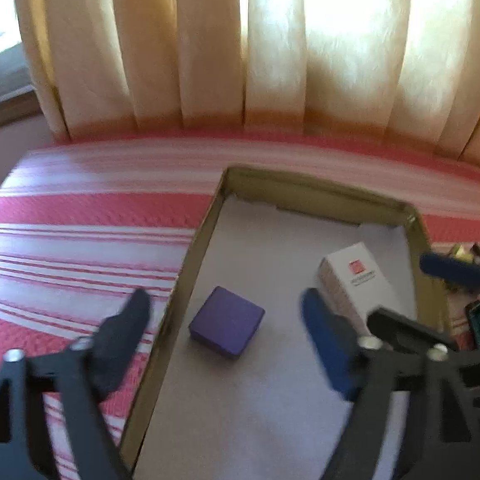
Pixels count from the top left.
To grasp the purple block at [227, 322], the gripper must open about 3.9 centimeters.
